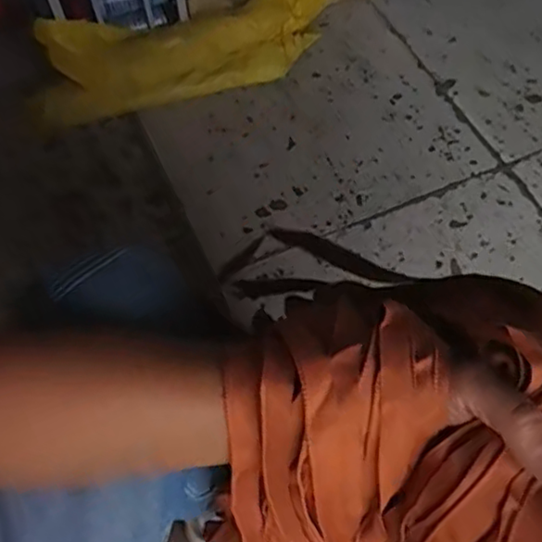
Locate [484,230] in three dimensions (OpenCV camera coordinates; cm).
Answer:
(32.2, -6.2, 99.7)

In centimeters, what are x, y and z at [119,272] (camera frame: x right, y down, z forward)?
(-9.5, 0.1, 40.2)

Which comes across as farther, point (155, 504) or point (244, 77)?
point (244, 77)

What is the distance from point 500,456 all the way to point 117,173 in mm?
893

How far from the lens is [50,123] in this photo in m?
1.07

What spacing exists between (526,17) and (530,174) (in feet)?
1.15

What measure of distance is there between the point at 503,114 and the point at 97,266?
2.915 feet

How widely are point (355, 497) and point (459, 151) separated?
0.84m

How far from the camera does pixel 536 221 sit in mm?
1001

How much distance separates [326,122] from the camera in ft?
3.58

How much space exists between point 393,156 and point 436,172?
7.4cm

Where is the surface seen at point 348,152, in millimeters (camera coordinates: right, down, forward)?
(127, -194, 1063)

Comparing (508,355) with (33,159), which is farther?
(33,159)

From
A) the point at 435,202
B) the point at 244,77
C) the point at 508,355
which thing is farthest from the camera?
the point at 244,77

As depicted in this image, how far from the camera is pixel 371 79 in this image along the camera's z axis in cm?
113.1

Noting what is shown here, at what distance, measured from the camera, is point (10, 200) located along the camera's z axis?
106.7 cm

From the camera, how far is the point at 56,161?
1069 millimetres

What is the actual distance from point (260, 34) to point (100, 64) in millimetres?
276

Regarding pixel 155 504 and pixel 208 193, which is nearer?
pixel 155 504

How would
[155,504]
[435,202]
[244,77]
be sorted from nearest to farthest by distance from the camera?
1. [155,504]
2. [435,202]
3. [244,77]

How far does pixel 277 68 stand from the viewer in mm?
1150

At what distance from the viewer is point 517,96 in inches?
43.70

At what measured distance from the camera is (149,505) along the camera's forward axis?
36.8 centimetres
